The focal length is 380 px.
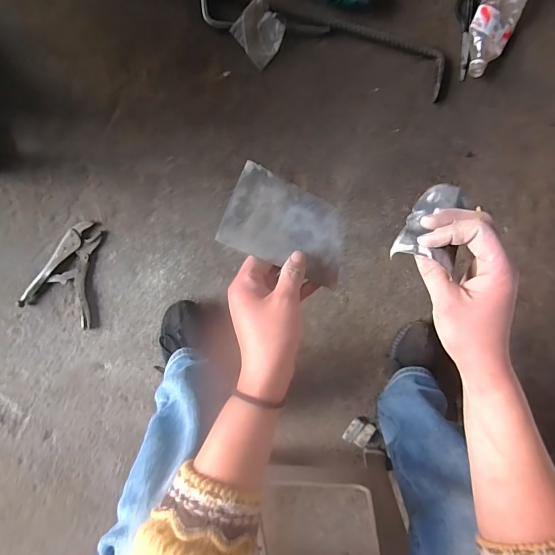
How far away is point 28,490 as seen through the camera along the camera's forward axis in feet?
2.660

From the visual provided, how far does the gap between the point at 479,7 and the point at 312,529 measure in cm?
114.8

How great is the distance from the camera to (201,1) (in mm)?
754

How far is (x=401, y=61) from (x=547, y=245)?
1.676 ft

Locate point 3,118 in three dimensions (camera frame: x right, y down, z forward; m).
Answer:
(-0.515, -0.299, 0.758)

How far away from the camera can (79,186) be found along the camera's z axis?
78.5 centimetres

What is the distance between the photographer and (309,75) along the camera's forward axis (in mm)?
781

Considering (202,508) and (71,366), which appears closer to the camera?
(202,508)

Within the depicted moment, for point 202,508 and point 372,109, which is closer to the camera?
point 202,508

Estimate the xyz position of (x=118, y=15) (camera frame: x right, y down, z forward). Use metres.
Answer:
(-0.299, -0.493, 0.756)

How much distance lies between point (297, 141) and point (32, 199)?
54.2 centimetres

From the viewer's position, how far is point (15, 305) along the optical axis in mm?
786

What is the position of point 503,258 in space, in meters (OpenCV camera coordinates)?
(0.172, -0.014, 0.280)

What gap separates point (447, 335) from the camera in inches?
11.97

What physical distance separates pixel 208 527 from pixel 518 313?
0.810m

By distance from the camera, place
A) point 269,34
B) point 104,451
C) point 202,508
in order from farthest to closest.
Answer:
point 104,451
point 269,34
point 202,508

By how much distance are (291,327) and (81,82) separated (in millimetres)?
720

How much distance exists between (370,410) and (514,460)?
21.81 inches

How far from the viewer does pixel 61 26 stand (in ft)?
2.459

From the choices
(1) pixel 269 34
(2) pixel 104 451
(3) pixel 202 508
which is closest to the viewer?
(3) pixel 202 508

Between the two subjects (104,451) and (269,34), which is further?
(104,451)

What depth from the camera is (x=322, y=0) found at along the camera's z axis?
73.3 centimetres

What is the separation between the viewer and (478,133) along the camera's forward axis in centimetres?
78.4
